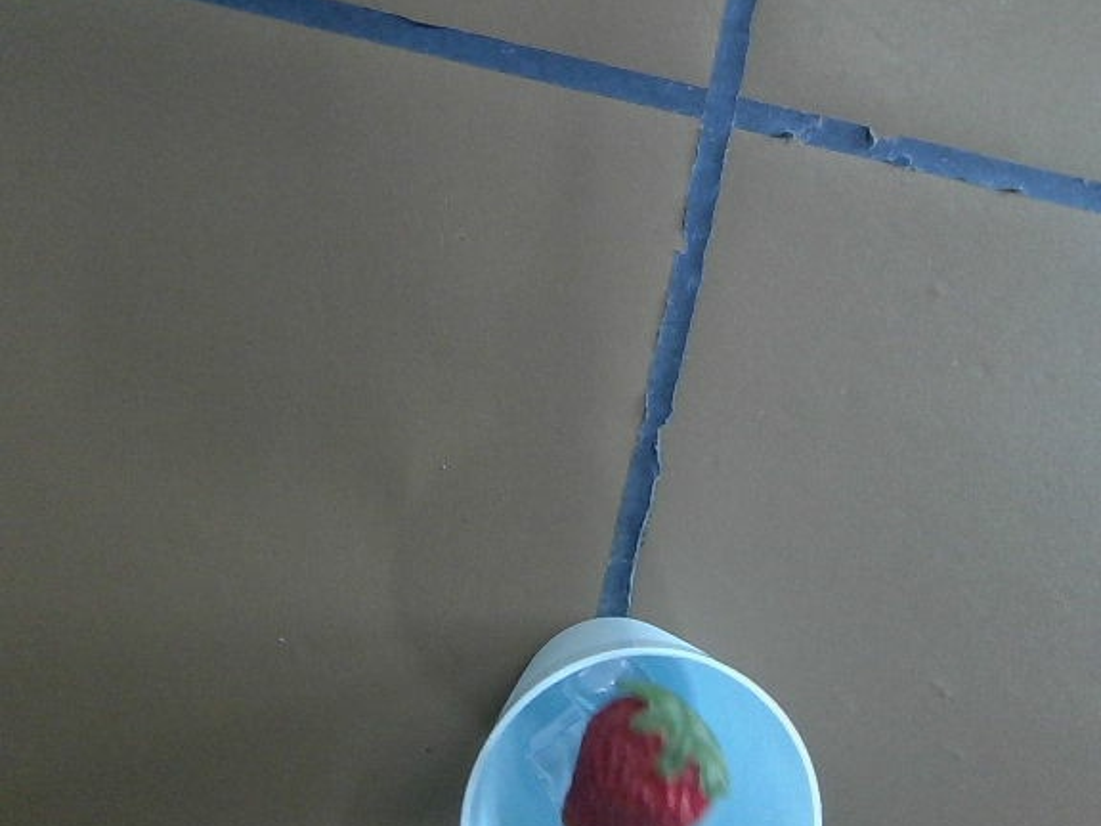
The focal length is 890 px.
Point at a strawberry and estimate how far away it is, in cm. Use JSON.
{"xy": [652, 767], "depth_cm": 22.0}
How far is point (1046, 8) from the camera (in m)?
0.29
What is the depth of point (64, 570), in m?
0.26
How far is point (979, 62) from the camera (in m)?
0.28
